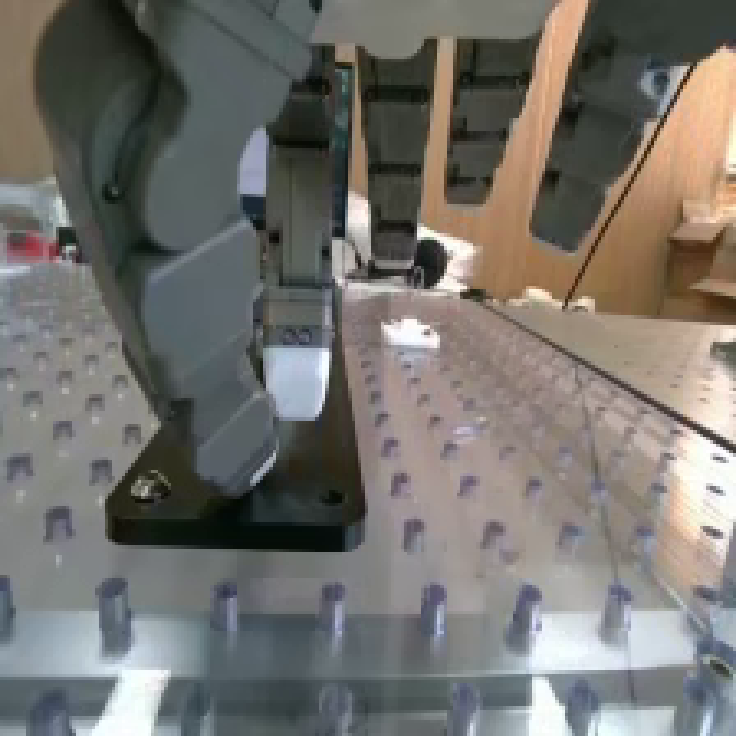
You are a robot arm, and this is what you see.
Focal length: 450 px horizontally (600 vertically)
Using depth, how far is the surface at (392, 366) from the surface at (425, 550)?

6.3 inches

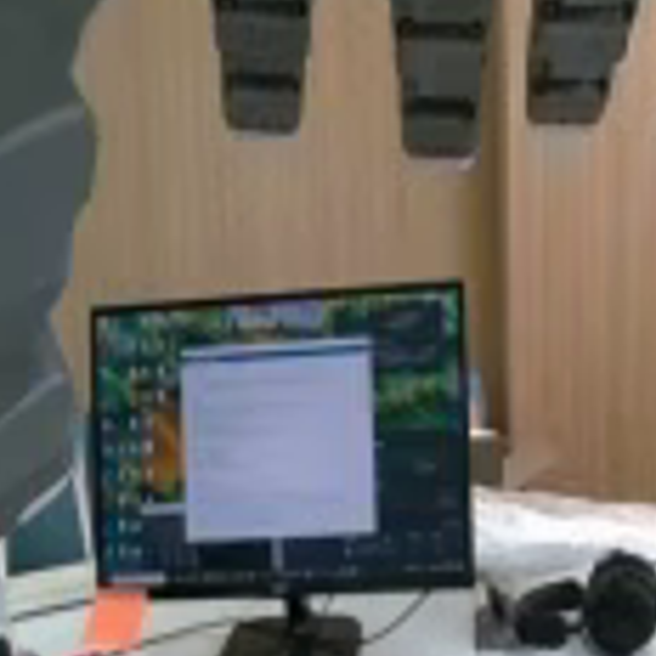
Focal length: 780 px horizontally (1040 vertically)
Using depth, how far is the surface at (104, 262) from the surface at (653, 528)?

78.3 inches

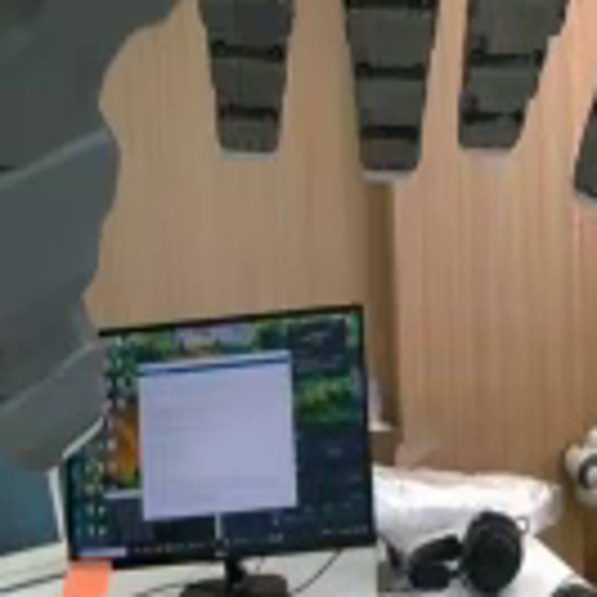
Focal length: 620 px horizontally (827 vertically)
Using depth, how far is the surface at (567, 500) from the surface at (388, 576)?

71.3 inches

